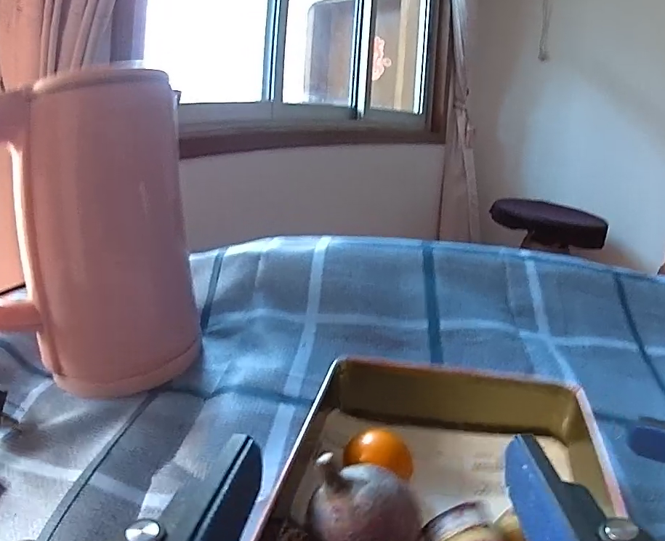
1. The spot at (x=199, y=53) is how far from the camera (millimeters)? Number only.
1178
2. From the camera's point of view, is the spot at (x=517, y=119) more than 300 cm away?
Nope.
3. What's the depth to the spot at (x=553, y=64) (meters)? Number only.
2.107
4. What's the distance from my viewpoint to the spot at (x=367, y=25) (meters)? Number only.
1.675
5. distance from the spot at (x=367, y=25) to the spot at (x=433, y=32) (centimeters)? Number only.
61.0
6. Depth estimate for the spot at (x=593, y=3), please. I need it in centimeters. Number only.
185.0
